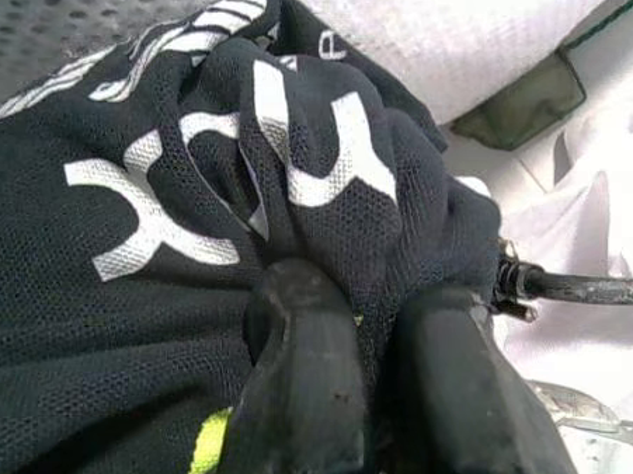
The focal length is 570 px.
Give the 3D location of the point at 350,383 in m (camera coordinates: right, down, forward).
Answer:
(0.004, 0.016, 0.062)

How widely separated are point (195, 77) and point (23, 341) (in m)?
0.058

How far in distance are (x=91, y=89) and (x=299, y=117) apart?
1.78 inches

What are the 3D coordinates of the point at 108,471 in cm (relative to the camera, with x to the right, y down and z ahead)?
(-3.0, 3.4, 8.0)

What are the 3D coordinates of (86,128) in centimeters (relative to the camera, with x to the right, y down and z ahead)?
(-4.1, -2.0, 10.3)

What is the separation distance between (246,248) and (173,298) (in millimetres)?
15

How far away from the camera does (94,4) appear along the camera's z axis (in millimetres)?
157

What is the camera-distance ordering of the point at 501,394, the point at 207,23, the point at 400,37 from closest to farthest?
the point at 501,394, the point at 207,23, the point at 400,37

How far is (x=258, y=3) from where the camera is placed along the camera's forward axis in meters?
0.128

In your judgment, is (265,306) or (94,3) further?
(94,3)

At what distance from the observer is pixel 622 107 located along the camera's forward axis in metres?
0.419

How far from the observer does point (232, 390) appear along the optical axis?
0.091 meters

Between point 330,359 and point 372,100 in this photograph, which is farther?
point 372,100

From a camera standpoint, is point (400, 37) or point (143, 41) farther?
point (400, 37)

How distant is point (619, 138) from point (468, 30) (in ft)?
0.720

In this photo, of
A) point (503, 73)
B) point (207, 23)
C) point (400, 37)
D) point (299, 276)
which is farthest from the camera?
point (503, 73)

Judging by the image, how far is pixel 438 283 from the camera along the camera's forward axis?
0.279 feet

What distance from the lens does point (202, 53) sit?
4.47 inches

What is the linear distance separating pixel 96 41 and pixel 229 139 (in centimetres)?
9.9

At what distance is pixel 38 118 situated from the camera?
0.349 feet

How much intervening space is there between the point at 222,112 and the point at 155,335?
0.137 feet

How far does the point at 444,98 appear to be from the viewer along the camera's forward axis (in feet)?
1.096

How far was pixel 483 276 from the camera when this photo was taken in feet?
0.307
